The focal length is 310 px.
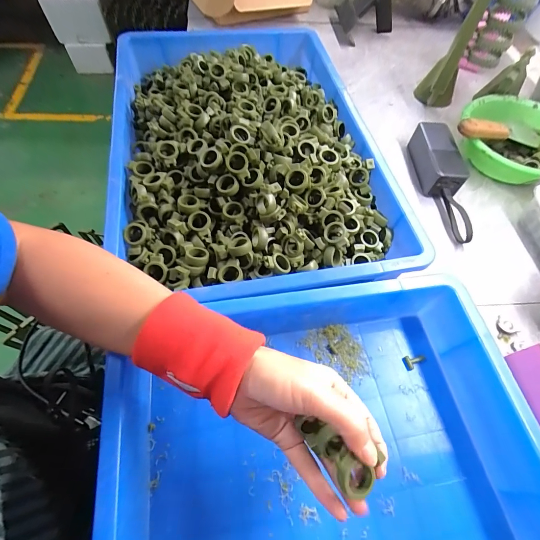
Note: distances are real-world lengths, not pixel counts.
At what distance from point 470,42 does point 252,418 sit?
651mm

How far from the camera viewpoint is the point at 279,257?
0.361 meters

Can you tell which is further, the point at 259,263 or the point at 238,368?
the point at 259,263

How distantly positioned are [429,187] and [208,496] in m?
0.512

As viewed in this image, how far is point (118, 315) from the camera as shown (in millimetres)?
253

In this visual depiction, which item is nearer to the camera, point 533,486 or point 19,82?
point 533,486

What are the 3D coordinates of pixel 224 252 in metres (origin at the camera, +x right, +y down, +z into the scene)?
(-0.051, -0.020, 0.352)

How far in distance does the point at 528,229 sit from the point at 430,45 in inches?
23.20

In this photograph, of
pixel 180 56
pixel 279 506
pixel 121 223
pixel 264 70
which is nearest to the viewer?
pixel 279 506

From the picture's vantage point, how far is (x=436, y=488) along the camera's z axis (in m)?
0.313

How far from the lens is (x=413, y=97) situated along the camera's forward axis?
0.666 m

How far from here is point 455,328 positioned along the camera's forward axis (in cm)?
35.0

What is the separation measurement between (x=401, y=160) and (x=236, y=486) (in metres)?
0.569

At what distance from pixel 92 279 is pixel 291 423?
203 millimetres

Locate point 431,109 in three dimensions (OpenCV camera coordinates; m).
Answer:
(0.330, -0.329, 0.640)

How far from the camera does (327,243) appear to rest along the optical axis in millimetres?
368

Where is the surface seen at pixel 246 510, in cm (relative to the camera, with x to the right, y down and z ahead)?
(-2.2, 22.7, 29.5)

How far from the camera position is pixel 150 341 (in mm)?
251

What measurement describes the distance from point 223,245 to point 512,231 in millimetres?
460

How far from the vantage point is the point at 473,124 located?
1.618ft

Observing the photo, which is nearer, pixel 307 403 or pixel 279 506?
pixel 307 403

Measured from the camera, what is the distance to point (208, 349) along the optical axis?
23.9 centimetres

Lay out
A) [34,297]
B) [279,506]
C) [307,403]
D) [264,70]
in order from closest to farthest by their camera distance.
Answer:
1. [307,403]
2. [34,297]
3. [279,506]
4. [264,70]
